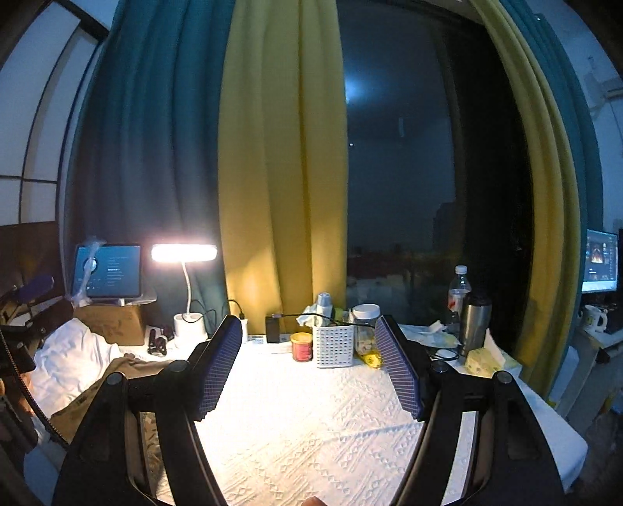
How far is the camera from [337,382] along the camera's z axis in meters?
0.464

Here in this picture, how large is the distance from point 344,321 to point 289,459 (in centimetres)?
37.0

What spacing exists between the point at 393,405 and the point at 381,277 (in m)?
0.508

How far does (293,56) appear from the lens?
52.5 centimetres

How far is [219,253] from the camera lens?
63.9 centimetres

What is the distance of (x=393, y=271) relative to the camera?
814mm

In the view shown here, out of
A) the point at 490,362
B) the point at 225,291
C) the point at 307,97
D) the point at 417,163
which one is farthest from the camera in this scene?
the point at 417,163

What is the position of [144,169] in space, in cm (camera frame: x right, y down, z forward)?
(-45.6, -23.5, 52.2)

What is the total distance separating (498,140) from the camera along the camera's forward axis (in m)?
0.679

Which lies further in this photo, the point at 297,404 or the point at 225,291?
the point at 225,291

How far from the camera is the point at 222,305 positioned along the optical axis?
0.672 meters

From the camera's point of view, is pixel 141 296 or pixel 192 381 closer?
pixel 192 381

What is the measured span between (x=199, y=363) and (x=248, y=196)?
549mm

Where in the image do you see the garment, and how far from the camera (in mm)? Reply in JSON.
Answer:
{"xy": [133, 367], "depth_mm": 393}

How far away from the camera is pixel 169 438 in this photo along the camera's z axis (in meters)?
0.042

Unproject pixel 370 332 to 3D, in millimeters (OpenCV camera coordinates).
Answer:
(147, 185, 542)

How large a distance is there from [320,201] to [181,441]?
22.03 inches

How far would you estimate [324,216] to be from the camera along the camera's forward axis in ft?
1.874

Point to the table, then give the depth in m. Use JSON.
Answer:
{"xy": [312, 448], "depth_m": 0.277}
